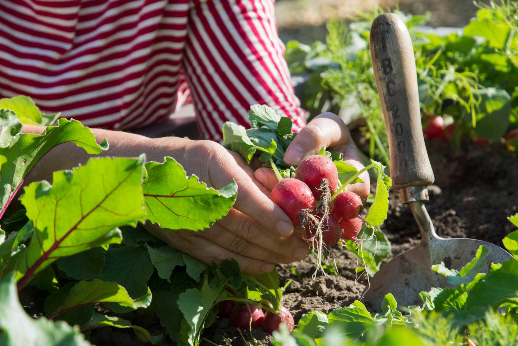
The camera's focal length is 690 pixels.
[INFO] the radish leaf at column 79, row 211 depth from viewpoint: 38.7 centimetres
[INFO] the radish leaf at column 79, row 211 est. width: 8.4 centimetres
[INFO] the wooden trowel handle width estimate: 2.9 centimetres
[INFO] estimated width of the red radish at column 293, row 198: 3.1 centimetres
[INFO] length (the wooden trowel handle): 13.5 centimetres
